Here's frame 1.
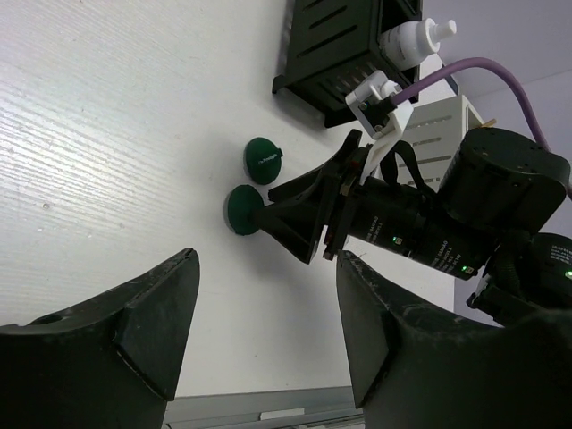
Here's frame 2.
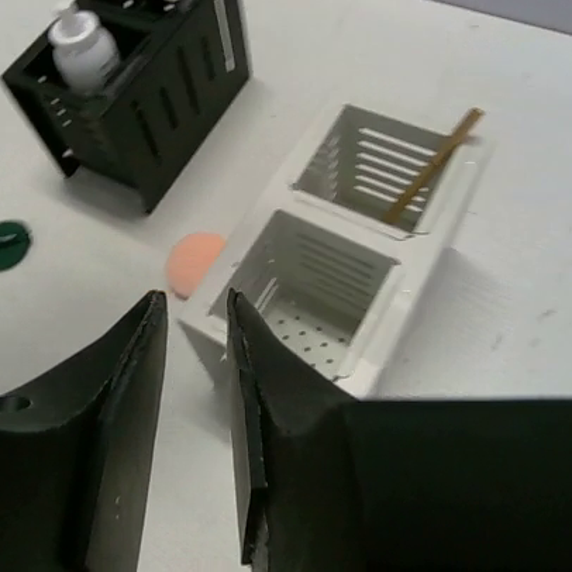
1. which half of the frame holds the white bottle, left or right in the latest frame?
left
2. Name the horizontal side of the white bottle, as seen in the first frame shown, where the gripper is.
left
